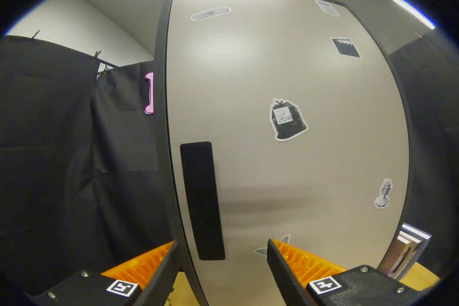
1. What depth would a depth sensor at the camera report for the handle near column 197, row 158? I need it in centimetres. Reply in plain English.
About 18.4 cm.
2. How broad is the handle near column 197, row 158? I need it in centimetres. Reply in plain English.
It's about 3.3 cm across.
